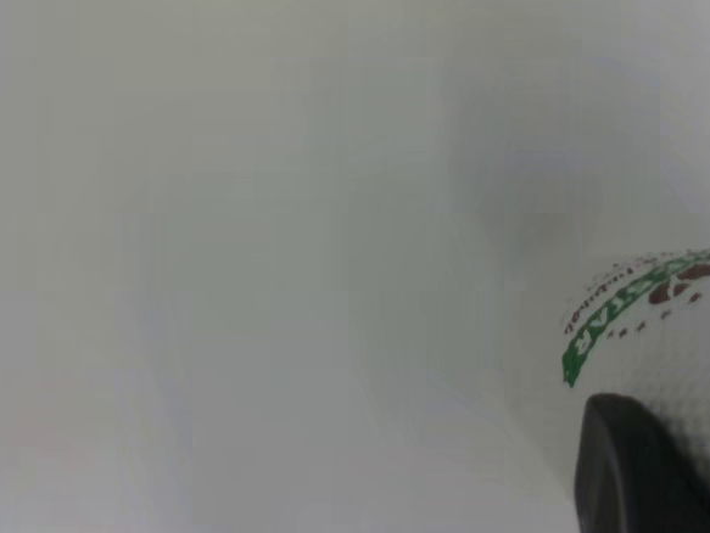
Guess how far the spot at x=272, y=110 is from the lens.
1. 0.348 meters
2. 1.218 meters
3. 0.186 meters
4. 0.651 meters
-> 1
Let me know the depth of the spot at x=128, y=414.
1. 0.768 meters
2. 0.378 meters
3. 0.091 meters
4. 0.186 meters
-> 2
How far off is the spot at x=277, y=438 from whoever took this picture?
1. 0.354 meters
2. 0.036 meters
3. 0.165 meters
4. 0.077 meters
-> 1
